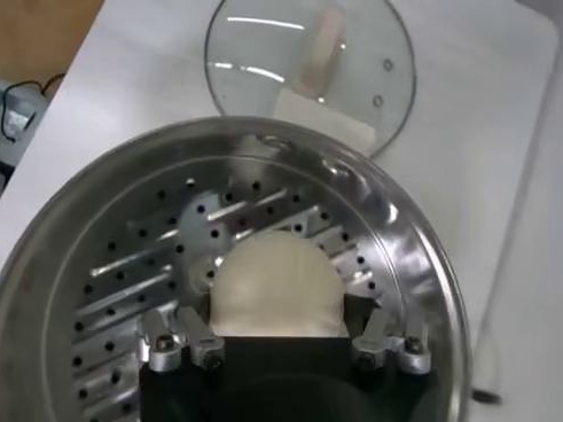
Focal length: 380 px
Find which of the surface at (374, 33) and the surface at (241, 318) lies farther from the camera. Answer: The surface at (374, 33).
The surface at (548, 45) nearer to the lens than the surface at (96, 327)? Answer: No.
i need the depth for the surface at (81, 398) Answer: About 10.3 in.
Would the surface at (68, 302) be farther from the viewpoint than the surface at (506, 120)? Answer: No.
